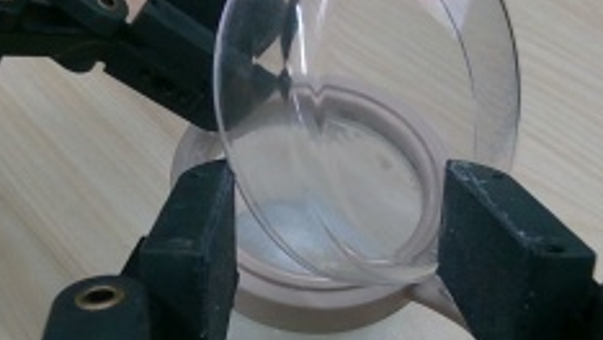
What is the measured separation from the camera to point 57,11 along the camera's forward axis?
0.125 m

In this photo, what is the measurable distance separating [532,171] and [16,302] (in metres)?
0.244

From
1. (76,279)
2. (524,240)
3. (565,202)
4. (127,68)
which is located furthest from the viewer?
(565,202)

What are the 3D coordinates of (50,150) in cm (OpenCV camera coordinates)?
(-12.0, -0.9, 26.5)

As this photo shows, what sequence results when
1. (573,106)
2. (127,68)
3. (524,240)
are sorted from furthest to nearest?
1. (573,106)
2. (127,68)
3. (524,240)

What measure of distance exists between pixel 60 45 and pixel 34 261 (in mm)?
134

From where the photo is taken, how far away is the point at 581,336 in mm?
69

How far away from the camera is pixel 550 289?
0.068 metres

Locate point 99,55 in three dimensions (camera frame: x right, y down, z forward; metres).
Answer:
(-0.049, -0.028, 0.136)

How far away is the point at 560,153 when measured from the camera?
0.294 m

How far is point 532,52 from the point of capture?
342mm

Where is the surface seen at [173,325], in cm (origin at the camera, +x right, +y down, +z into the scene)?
(-1.6, 2.0, 7.1)

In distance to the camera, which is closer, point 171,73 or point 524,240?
point 524,240

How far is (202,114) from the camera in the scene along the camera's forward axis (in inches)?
5.86

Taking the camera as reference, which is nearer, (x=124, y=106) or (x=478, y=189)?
(x=478, y=189)

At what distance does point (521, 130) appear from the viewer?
0.302 m

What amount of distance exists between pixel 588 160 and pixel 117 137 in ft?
0.790

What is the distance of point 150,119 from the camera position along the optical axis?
0.282 meters

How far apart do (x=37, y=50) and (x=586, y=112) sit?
290 millimetres

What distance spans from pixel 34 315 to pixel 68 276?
1.9 centimetres

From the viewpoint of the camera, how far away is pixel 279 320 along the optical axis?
0.148 metres

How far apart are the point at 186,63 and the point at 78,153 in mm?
150

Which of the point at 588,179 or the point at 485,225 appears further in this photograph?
the point at 588,179
